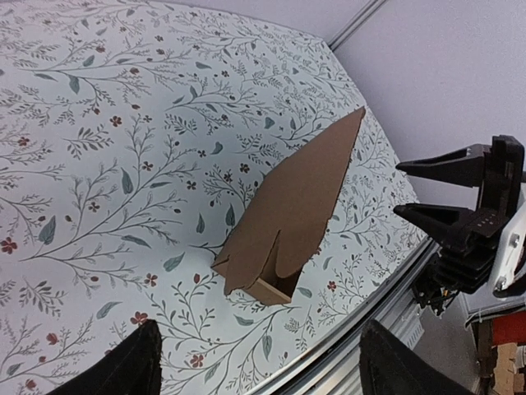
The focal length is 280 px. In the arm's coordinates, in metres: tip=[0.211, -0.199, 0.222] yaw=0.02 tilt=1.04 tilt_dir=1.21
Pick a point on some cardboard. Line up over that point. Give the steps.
Cardboard: at (278, 234)
Spot straight below the gripper: (147, 327)
Error right in the picture ≈ 0.072 m
Error up in the picture ≈ 0.082 m
Picture right, in the arm's axes = (cos(yaw), sin(yaw)) = (cos(0.02), sin(0.02)) = (1.000, 0.020)
Picture up, in the arm's axes = (-sin(yaw), cos(yaw)) = (-0.020, 1.000)
Move = error right × picture right + error up × picture up = 0.072 × (1.000, 0.020) + 0.082 × (-0.020, 1.000) = (0.070, 0.083) m
New position = tip + move = (0.211, -0.199) + (0.070, 0.083) = (0.281, -0.116) m
Length of the move = √(0.070² + 0.083²) = 0.109 m
Lined up already (within 0.02 m)? 0.109 ≥ 0.02, so no
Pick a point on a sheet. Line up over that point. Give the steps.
Sheet: at (149, 114)
Spot straight below the gripper: (147, 327)
Error right in the picture ≈ -0.047 m
Error up in the picture ≈ 0.272 m
Picture right, in the arm's axes = (cos(yaw), sin(yaw)) = (cos(0.02), sin(0.02)) = (1.000, 0.020)
Picture up, in the arm's axes = (-sin(yaw), cos(yaw)) = (-0.020, 1.000)
Move = error right × picture right + error up × picture up = -0.047 × (1.000, 0.020) + 0.272 × (-0.020, 1.000) = (-0.052, 0.271) m
New position = tip + move = (0.211, -0.199) + (-0.052, 0.271) = (0.159, 0.072) m
Length of the move = √((-0.052)² + 0.271²) = 0.276 m
Lined up already (within 0.02 m)? 0.276 ≥ 0.02, so no
